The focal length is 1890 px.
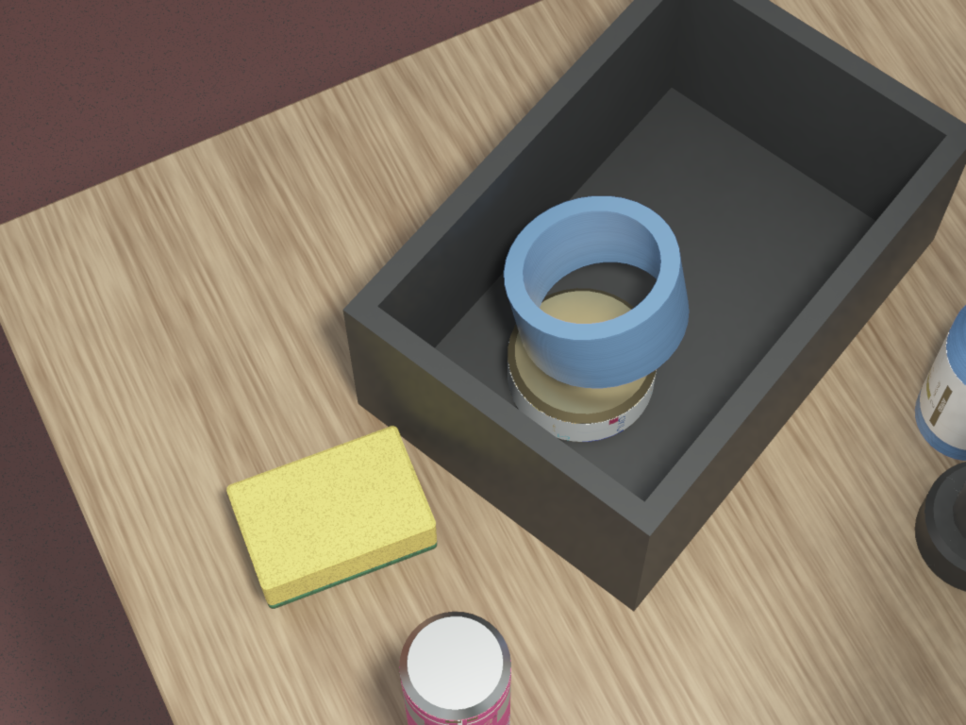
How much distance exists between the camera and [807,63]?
42.07 inches

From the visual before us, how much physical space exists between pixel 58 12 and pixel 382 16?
0.351 metres

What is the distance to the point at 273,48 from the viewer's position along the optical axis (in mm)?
2028

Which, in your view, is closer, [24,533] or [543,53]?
[543,53]

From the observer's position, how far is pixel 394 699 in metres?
1.021

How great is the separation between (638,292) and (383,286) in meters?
0.194

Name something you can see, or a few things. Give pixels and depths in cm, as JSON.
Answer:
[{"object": "can", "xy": [456, 672], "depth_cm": 89.0}]

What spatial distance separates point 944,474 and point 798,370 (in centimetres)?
10.8

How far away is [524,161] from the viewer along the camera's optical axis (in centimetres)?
104.4

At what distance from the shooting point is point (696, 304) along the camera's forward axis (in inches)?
44.08

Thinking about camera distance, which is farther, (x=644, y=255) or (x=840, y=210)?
(x=840, y=210)

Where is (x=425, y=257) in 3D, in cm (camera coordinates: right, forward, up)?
(-3.0, 100.5, 5.6)

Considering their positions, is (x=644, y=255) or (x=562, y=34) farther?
(x=562, y=34)

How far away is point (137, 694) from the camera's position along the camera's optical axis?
1.725m

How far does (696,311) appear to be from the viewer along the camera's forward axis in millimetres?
1118

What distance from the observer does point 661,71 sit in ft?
3.770

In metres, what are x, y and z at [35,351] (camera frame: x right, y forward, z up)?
(-0.263, 1.112, 0.006)

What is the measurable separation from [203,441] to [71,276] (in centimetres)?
13.8
